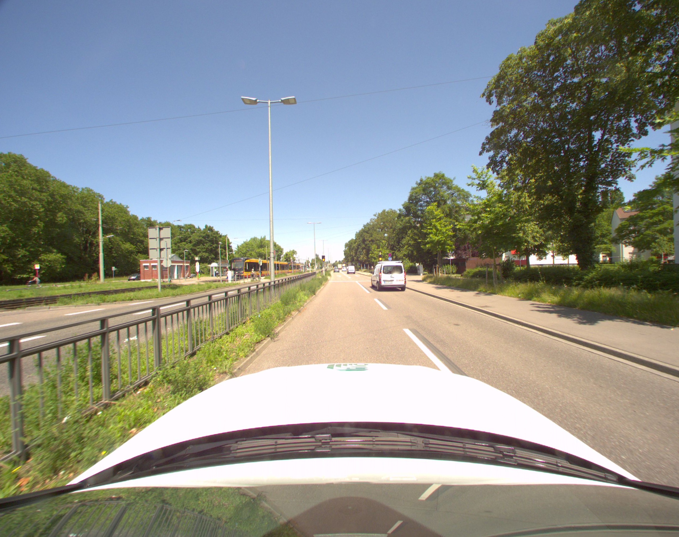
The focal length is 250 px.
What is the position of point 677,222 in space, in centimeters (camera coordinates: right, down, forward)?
(726, -95, 554)

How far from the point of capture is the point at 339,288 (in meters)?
18.8

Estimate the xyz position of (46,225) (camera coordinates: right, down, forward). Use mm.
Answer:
(-53675, -7414, 45767)

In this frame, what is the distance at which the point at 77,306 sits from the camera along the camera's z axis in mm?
12159

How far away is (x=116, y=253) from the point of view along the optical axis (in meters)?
64.8

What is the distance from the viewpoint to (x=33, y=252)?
42.7m

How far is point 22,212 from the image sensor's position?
135 ft

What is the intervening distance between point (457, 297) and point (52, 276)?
6837cm

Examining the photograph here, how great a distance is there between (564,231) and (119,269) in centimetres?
8781

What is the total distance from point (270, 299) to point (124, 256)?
80690mm

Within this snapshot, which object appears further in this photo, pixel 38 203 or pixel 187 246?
pixel 187 246

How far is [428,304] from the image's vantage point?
10.1 meters

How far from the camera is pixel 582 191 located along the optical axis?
12617mm

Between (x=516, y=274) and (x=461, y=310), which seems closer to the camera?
(x=461, y=310)

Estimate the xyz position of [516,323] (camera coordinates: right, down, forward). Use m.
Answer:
(4.41, 1.43, 6.48)

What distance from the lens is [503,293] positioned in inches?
439

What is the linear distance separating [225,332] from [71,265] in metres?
70.9

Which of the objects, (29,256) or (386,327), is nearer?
(386,327)

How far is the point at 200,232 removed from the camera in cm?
7759

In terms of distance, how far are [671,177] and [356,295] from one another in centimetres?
1108

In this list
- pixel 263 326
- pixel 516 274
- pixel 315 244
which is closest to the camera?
pixel 263 326

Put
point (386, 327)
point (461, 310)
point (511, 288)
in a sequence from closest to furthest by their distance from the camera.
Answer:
point (386, 327) < point (461, 310) < point (511, 288)

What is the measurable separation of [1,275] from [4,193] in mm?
16017
